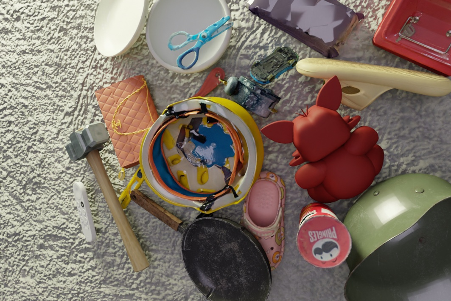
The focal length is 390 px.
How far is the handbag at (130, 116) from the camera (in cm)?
81.7
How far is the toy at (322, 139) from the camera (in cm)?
68.1
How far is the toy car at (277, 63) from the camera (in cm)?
74.7
